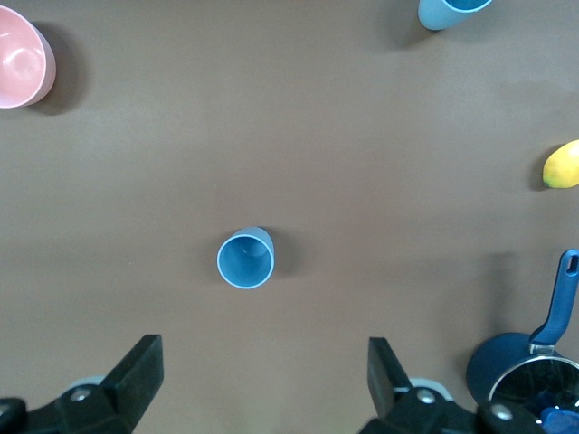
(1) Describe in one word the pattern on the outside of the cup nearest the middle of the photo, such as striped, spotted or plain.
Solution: Plain
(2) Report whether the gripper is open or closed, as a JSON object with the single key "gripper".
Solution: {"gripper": "open"}
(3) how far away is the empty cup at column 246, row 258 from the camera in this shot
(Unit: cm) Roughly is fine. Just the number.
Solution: 58
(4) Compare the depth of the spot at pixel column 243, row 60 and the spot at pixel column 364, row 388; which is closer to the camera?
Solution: spot at pixel column 243, row 60
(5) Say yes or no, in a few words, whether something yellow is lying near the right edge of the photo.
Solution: Yes, there is.
